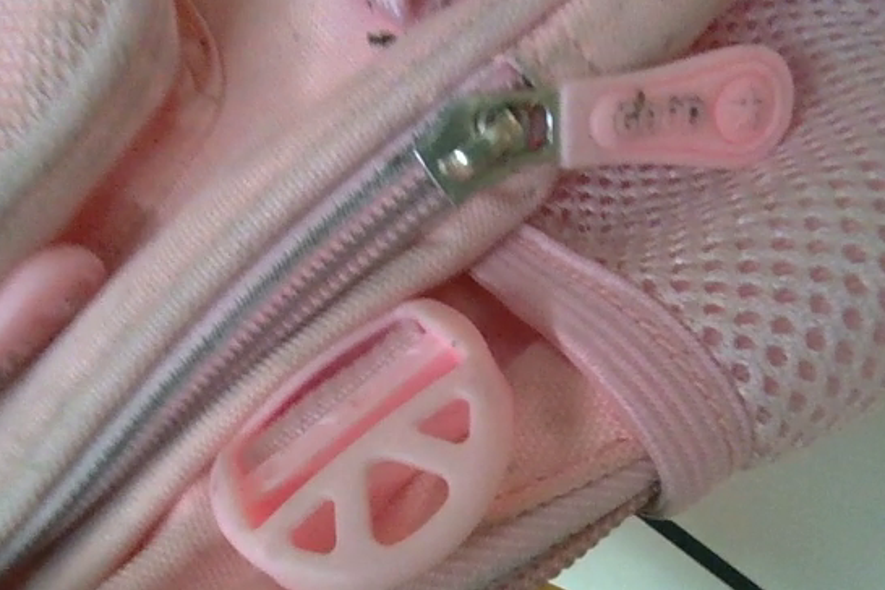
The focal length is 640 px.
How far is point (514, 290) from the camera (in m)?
0.074
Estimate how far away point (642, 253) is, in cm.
7.2
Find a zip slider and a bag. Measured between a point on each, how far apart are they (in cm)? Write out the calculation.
Zip slider: at (713, 109), depth ~ 7.0 cm
Bag: at (357, 292), depth ~ 7.3 cm
Offset in the image plane ~ 4.4 cm
Depth offset = 7.3 - 7.0 = 0.3 cm
Distance = sqrt(offset in the image plane**2 + depth offset**2) = sqrt(4.4**2 + 0.3**2) = 4.4 cm
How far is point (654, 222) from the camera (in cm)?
7.3
